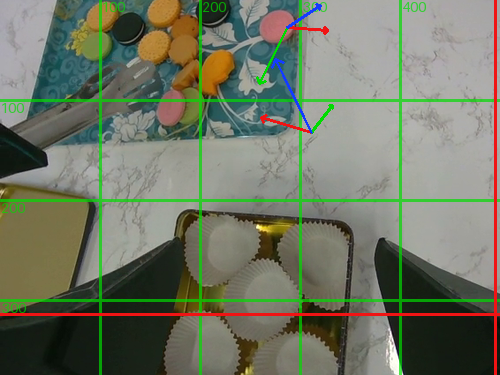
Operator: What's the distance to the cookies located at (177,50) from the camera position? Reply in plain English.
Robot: About 43.5 cm from the camera.
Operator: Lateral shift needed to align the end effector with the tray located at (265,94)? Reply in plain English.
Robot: That's 1.5 cm to the left.
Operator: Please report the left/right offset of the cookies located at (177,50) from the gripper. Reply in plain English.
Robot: That's 12.7 cm to the left.
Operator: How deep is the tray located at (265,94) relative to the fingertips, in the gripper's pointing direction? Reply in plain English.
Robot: Around 27.9 cm forward.
